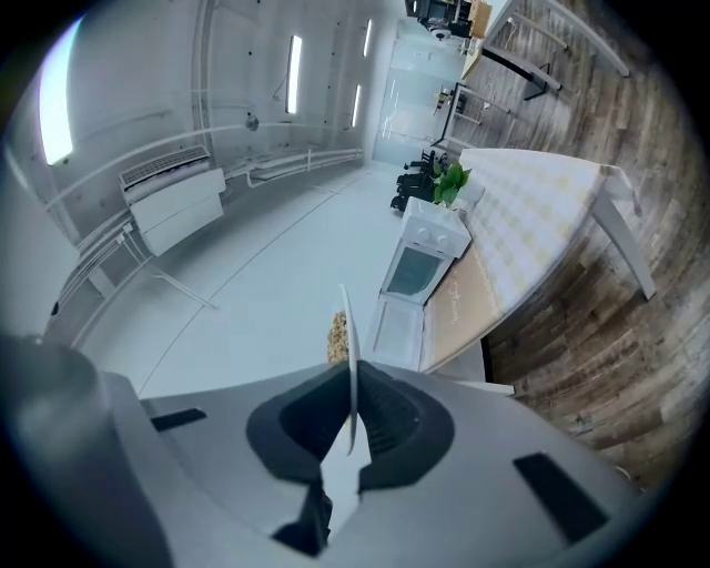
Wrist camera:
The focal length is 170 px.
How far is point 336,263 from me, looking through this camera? approximately 147.4 centimetres
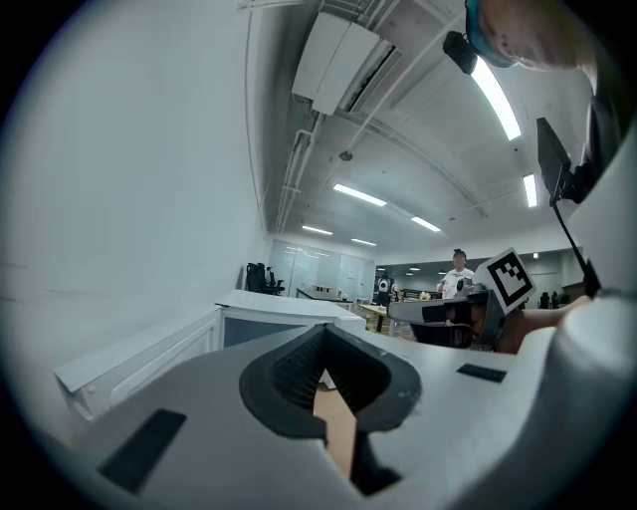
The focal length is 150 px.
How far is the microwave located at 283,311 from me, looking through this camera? approximately 41.1 centimetres
